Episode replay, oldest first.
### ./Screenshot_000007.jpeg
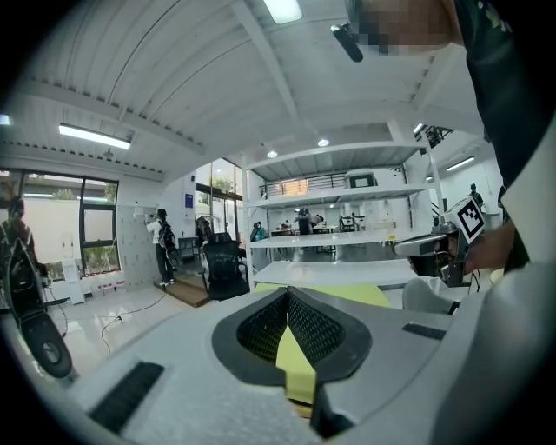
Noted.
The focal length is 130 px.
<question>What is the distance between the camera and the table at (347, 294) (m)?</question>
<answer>0.65 m.</answer>
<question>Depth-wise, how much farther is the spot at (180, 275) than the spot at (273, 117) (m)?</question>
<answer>0.73 m.</answer>
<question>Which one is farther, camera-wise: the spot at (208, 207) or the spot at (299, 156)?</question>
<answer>The spot at (208, 207).</answer>
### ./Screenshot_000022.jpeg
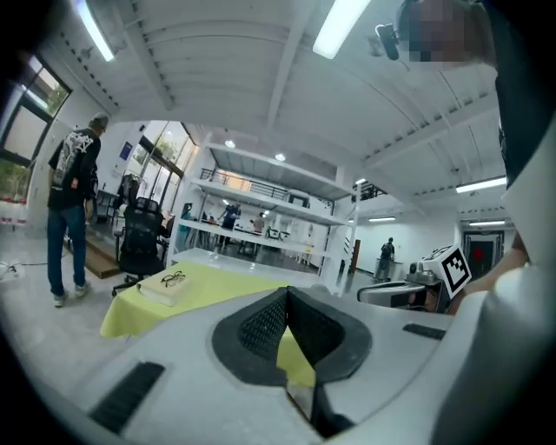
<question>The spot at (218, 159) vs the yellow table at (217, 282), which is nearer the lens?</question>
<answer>The yellow table at (217, 282).</answer>
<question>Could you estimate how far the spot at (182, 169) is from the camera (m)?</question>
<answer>5.15 m.</answer>
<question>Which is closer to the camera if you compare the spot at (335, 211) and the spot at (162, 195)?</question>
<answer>The spot at (335, 211).</answer>
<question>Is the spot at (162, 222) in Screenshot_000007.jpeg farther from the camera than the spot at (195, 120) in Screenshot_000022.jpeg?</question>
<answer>Yes.</answer>
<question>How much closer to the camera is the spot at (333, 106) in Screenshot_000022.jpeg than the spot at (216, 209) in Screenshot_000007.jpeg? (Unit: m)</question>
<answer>3.68 m.</answer>
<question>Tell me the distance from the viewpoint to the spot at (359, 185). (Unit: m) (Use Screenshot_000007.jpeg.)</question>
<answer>1.16 m.</answer>
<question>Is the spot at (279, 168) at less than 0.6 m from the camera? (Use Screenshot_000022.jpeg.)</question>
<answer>No.</answer>
